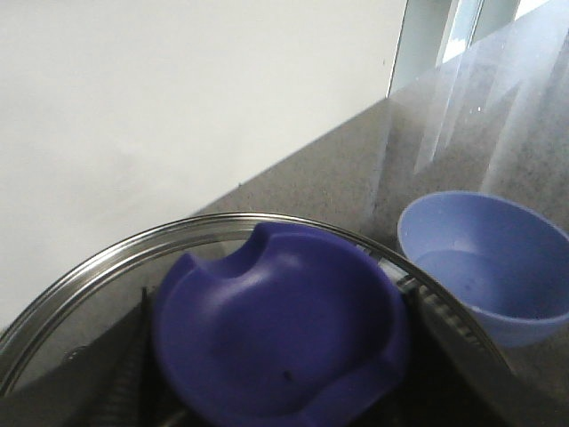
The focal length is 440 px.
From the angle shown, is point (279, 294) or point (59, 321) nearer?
point (279, 294)

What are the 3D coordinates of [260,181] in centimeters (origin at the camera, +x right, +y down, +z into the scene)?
(-2.9, -1.8, 51.9)

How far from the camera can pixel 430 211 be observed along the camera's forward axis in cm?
41.5

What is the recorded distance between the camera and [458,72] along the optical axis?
830 millimetres

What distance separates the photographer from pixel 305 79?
535mm

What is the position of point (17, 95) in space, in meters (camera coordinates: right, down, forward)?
(-0.174, -0.065, 0.288)

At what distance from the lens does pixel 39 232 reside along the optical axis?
340 mm

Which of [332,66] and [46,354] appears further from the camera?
[332,66]

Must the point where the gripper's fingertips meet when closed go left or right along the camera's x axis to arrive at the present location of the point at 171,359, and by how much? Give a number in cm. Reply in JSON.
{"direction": "left", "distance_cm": 2.3}

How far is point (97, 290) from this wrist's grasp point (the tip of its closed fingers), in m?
0.085

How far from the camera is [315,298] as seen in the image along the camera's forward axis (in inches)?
4.35

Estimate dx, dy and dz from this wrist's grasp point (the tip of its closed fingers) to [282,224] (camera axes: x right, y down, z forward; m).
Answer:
(0.000, -0.025, 0.006)

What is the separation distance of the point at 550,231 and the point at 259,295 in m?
0.367

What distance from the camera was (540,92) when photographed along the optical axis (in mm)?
776

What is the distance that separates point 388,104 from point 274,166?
0.862 feet

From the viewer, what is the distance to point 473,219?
0.418m

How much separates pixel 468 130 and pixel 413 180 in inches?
6.95

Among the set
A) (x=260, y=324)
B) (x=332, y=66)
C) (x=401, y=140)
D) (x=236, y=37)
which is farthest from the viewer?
(x=401, y=140)

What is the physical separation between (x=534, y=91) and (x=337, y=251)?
2.665ft

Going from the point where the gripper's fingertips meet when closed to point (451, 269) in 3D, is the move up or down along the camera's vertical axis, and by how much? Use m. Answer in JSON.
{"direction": "down", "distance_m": 0.035}

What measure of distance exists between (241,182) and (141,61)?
204mm

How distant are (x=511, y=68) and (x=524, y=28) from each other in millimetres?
298

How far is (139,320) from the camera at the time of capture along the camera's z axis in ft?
0.311

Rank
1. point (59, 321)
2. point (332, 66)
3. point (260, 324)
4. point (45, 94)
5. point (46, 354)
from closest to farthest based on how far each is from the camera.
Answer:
point (46, 354) → point (260, 324) → point (59, 321) → point (45, 94) → point (332, 66)

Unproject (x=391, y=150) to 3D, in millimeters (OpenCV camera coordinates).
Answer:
(143, -61, 590)

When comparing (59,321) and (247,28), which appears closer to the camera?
(59,321)

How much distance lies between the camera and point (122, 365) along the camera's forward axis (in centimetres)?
8.6
